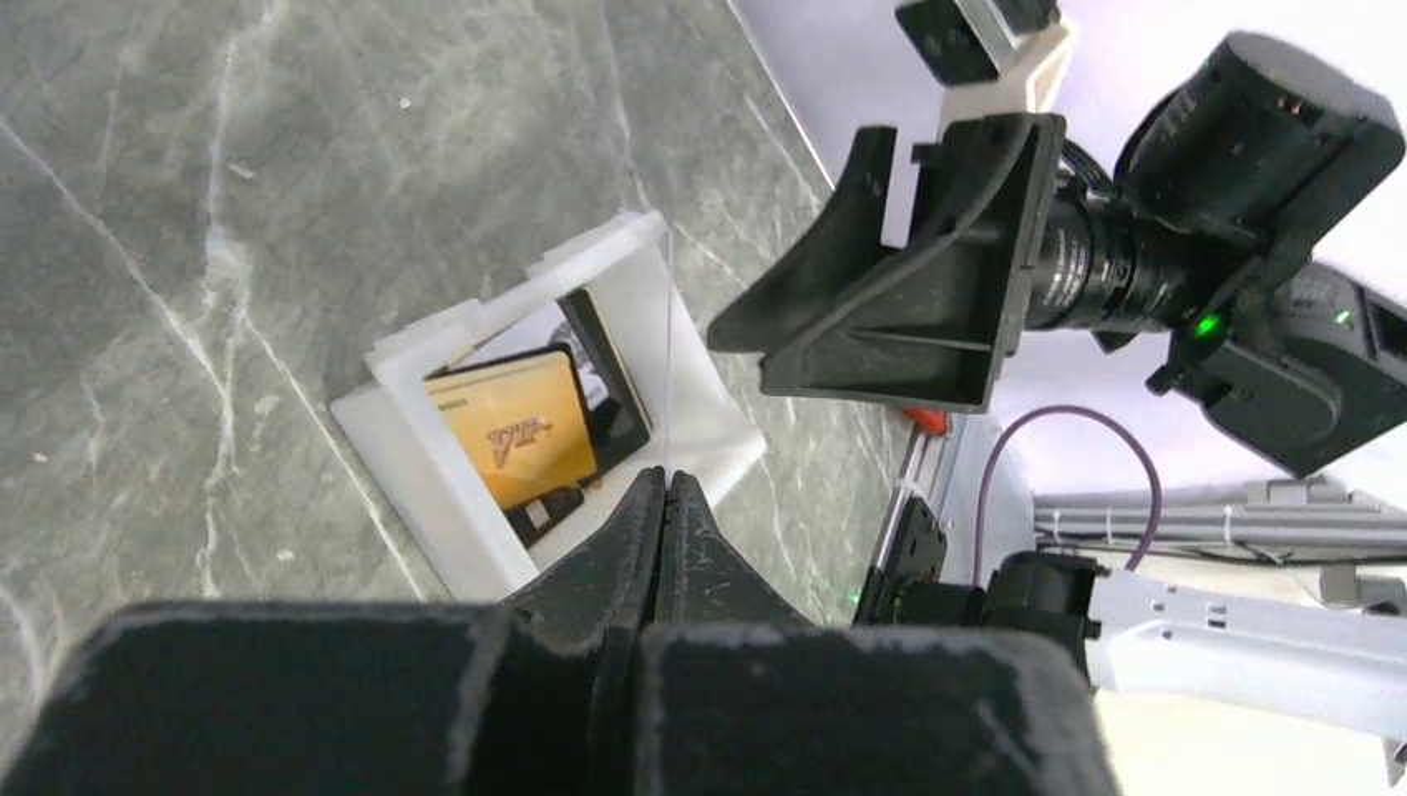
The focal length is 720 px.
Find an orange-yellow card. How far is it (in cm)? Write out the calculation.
Position in the image: (510, 405)
Opposite edges: (497, 362), (530, 497)
Size in pixels = sqrt((530 - 497)^2 + (497 - 362)^2) = 139 px
Real size: about 6.1 cm
Distance from the camera = focal length * real size / size in pixels = 720 * 6.1 / 139 = 31.6 cm
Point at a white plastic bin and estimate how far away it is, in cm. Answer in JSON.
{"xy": [608, 257], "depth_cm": 27.9}
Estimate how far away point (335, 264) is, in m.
0.28
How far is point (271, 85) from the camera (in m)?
0.27
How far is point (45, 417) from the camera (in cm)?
21.1
